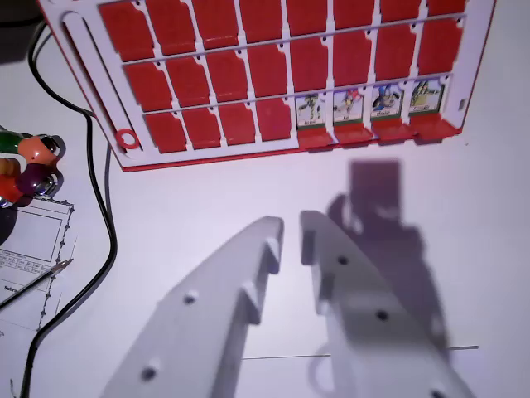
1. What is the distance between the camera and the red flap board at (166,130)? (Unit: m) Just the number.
0.248
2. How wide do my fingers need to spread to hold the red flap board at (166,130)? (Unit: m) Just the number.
0.028
